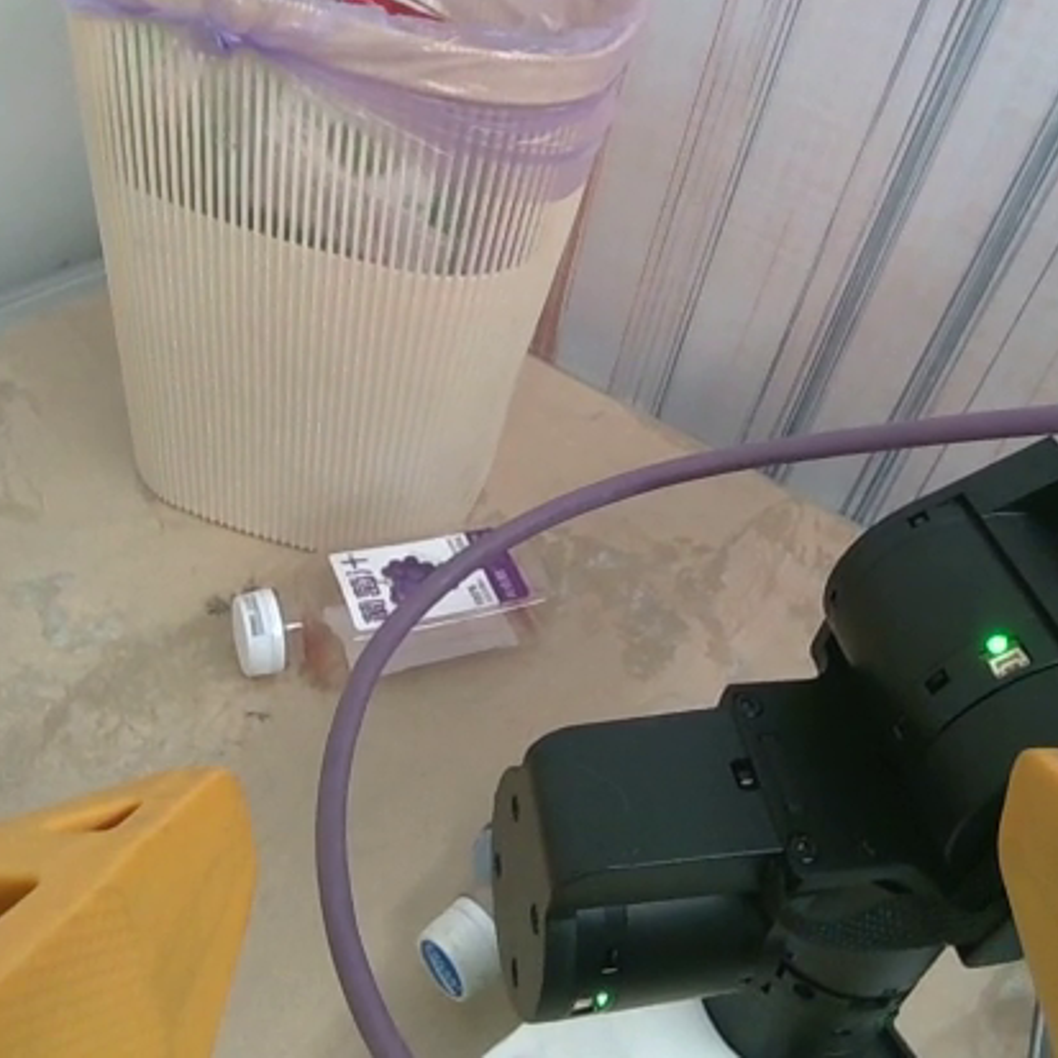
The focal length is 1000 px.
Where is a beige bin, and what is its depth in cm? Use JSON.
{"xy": [339, 185], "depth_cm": 41.8}
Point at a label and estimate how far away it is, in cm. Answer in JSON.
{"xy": [377, 577], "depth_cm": 50.5}
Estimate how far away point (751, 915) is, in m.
0.223
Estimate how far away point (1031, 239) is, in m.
0.631
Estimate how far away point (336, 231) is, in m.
0.432
